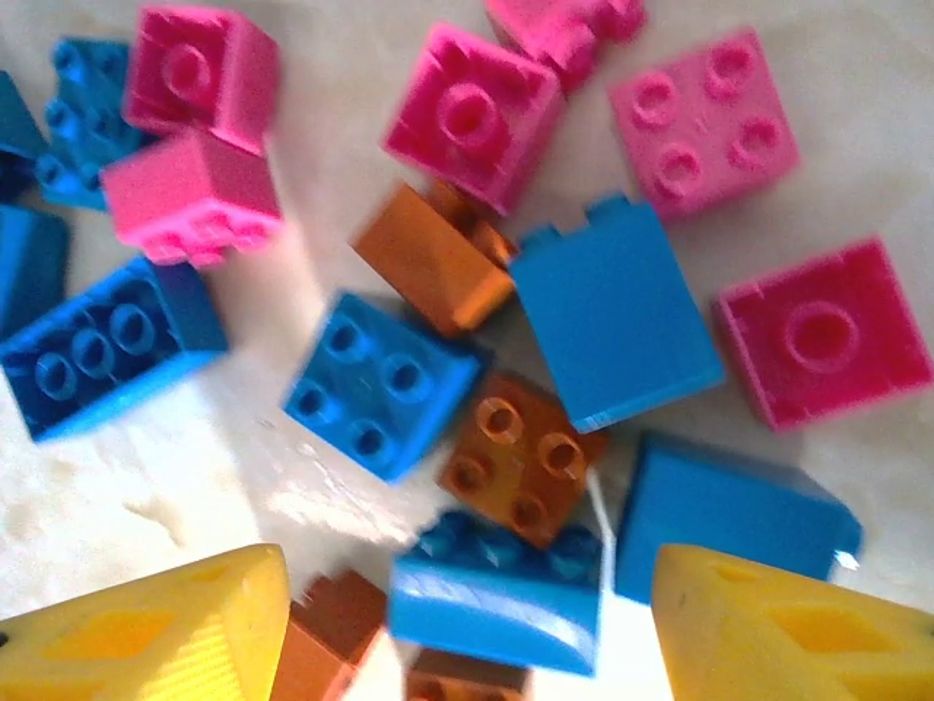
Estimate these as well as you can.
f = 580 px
If a reach ended at the pink brick at (702, 123) instead of the blue brick at (121, 342), which way must the arm go to fix it, left or right? Answer: left
Seen from the camera, to align the gripper with the blue brick at (121, 342), should I move the gripper left or right? Answer: left
